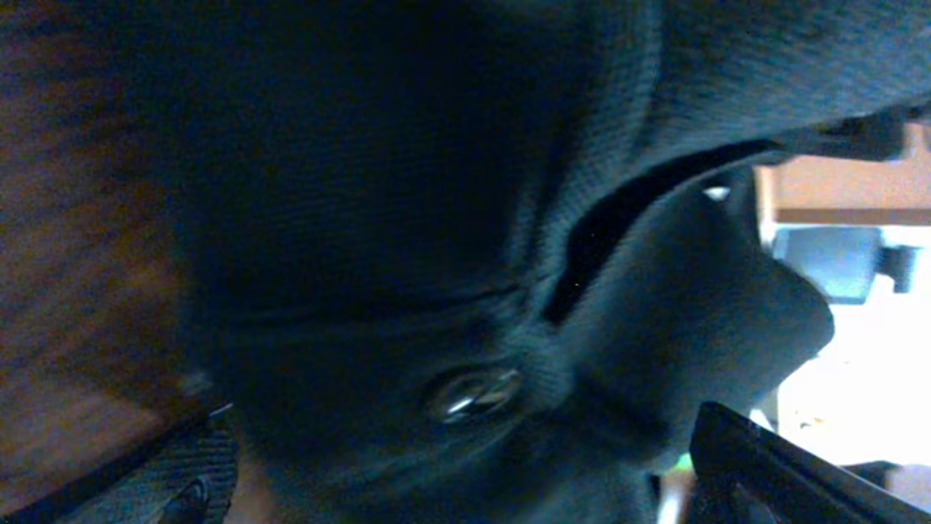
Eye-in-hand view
To bring the jaws onto the navy garment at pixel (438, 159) vertically in the wrist view, the gripper should travel 2.2in up.
The navy garment lies at roughly 2.6in from the camera.
